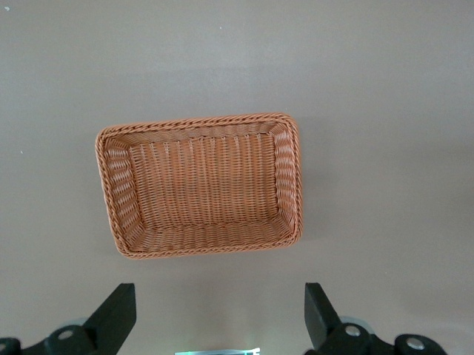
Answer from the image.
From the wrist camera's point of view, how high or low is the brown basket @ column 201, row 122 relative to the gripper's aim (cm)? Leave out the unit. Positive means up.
13.1
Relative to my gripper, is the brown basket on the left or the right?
left
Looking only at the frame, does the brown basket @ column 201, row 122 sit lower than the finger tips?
no
